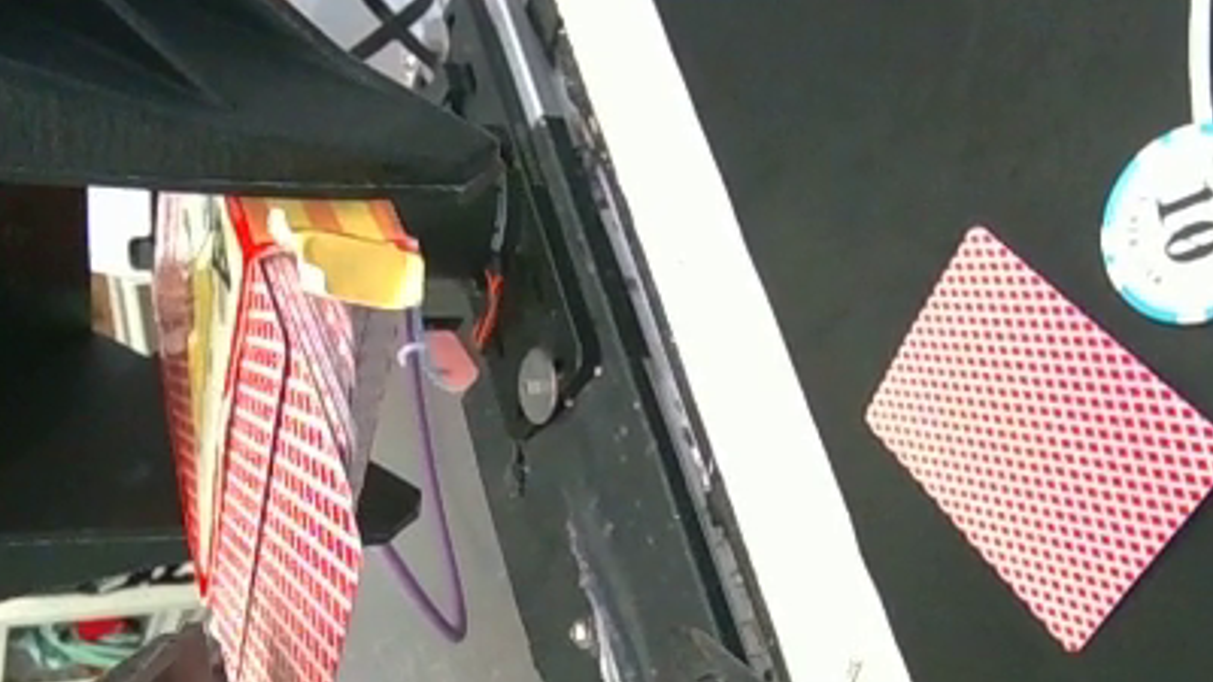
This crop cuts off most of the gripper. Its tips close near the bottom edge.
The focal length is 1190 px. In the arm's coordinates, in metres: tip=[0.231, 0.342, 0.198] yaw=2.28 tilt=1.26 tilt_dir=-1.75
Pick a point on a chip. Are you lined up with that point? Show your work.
Chip: at (1199, 228)
Spot straight below the gripper: (430, 652)
Offset right in the picture ≈ -0.015 m (measured in the arm's xy plane; from this camera angle, the point appears right of the landing spot)
Offset up in the picture ≈ 0.068 m
Picture right, in the arm's axes = (cos(yaw), sin(yaw)) = (cos(2.28), sin(2.28)) = (-0.651, 0.759)
Picture up, in the arm's axes = (-sin(yaw), cos(yaw)) = (-0.759, -0.651)
Move = offset right × picture right + offset up × picture up = -0.015 × (-0.651, 0.759) + 0.068 × (-0.759, -0.651) = (-0.042, -0.056) m
New position = tip + move = (0.231, 0.342) + (-0.042, -0.056) = (0.189, 0.286) m
Length of the move = √((-0.042)² + (-0.056)²) = 0.070 m
Lined up (within 0.02 m)? 0.070 ≥ 0.02, so no
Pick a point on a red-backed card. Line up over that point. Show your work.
Red-backed card: at (1035, 428)
Spot straight below the gripper: (430, 652)
Offset right in the picture ≈ -0.057 m (measured in the arm's xy plane; from this camera angle, the point appears right of the landing spot)
Offset up in the picture ≈ 0.028 m
Picture right, in the arm's axes = (cos(yaw), sin(yaw)) = (cos(2.28), sin(2.28)) = (-0.651, 0.759)
Picture up, in the arm's axes = (-sin(yaw), cos(yaw)) = (-0.759, -0.651)
Move = offset right × picture right + offset up × picture up = -0.057 × (-0.651, 0.759) + 0.028 × (-0.759, -0.651) = (0.016, -0.061) m
New position = tip + move = (0.231, 0.342) + (0.016, -0.061) = (0.247, 0.281) m
Length of the move = √(0.016² + (-0.061)²) = 0.063 m
Lined up already (within 0.02 m)? 0.063 ≥ 0.02, so no
